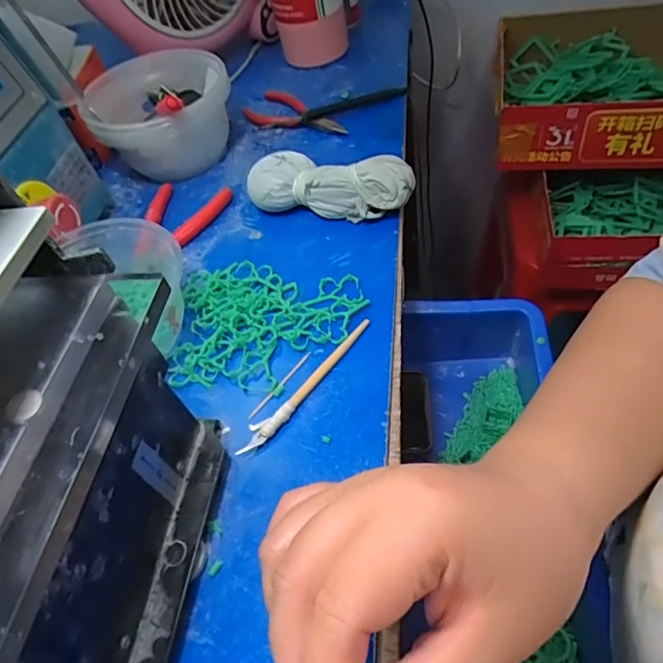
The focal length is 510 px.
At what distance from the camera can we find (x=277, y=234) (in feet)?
1.40

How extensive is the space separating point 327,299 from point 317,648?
253mm

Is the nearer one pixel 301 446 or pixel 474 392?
pixel 301 446

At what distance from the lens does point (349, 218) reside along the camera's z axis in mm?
414

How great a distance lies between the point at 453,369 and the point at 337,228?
0.17 metres

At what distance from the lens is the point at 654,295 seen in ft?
0.94

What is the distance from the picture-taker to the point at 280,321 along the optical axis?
359 millimetres

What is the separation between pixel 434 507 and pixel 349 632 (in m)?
0.04

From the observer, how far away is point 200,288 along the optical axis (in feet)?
1.29

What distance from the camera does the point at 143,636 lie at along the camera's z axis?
24.4 centimetres

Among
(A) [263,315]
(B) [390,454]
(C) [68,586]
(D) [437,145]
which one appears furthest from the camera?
(D) [437,145]

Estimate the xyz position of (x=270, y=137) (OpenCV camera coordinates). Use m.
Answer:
(-0.063, -0.197, 0.518)

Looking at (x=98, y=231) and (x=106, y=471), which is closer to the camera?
(x=106, y=471)

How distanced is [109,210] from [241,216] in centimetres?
14.2

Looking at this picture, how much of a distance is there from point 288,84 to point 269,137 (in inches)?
3.55

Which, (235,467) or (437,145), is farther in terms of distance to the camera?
(437,145)

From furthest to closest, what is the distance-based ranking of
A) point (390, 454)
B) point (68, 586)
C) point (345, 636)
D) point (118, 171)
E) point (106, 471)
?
point (118, 171) > point (390, 454) > point (106, 471) > point (68, 586) > point (345, 636)

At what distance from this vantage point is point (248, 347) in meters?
0.35

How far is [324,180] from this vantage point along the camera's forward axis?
1.319 ft

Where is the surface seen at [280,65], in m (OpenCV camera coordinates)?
(-0.061, -0.318, 0.607)

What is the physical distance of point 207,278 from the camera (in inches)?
15.76

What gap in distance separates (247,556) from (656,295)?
26.9 cm

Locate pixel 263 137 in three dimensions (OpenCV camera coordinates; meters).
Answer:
(-0.070, -0.198, 0.519)
